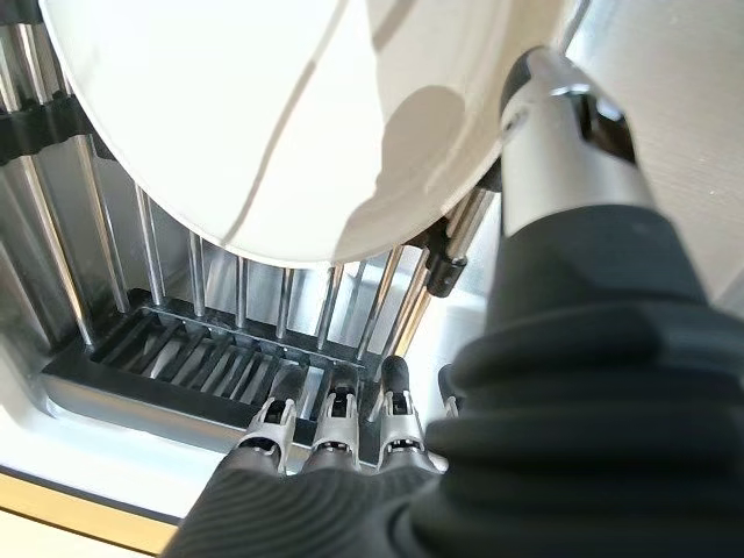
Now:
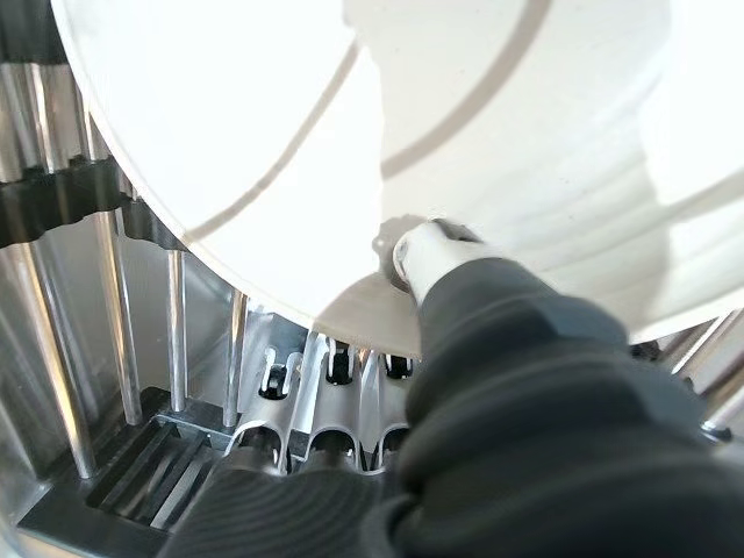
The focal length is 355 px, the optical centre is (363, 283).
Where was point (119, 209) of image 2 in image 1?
[91, 135]
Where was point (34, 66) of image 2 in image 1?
[24, 26]
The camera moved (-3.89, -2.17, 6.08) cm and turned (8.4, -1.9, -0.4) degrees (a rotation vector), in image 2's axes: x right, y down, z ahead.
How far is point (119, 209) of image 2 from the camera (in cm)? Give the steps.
In image 1: (91, 135)
Lens distortion: small
With the camera's turn undone = (91, 135) rotated by (-8.4, 1.9, 0.4) degrees = (122, 194)
Disparity in y = 194 - 209 = -15 px
Pixels from centre = 194 - 283 = -89 px
Depth = (focal length * move down - pixels from centre * move ahead) / disparity = (355 * (-2.17) - (-89) * 6.08) / (-15) = (-770.35 - (-541.12)) / (-15) = -229.23 / (-15) = 15.3 cm
